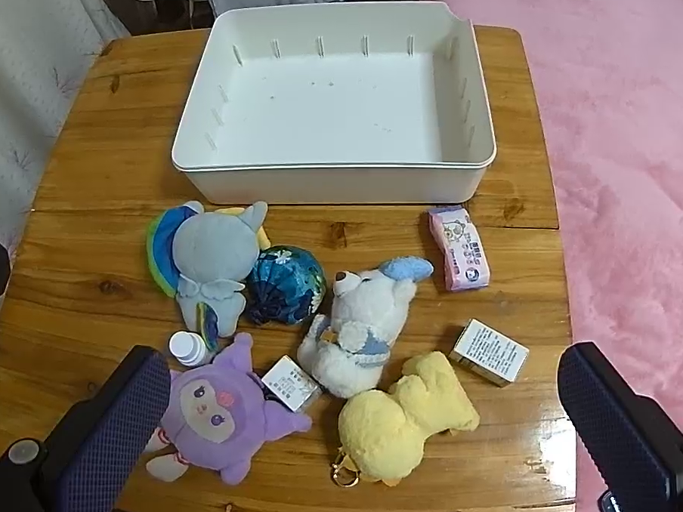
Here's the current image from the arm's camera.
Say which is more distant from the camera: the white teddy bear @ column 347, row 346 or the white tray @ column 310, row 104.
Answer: The farther one is the white tray.
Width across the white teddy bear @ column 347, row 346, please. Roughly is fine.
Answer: It measures about 60 mm.
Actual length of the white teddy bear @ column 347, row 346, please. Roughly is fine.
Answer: It's 121 mm long.
